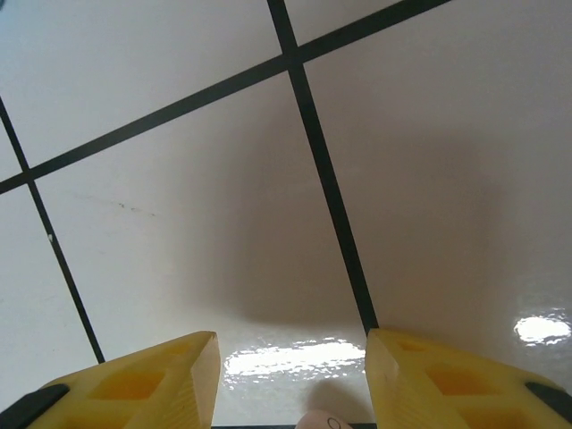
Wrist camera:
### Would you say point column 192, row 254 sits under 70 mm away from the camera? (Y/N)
N

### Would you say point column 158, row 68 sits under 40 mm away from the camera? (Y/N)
N

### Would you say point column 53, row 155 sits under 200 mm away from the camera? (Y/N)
Y

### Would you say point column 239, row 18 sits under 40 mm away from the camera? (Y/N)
N

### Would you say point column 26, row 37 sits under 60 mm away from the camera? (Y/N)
N

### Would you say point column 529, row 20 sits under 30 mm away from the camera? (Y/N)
N

